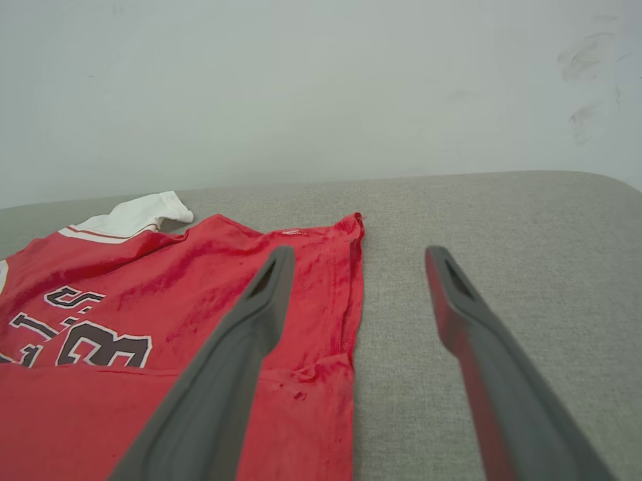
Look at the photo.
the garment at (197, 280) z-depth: 0.302 m.
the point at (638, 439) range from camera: 0.157 m.
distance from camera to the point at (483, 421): 0.063 m.
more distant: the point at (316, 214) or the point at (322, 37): The point at (322, 37).
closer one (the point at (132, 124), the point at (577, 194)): The point at (577, 194).
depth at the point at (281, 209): 0.406 m.
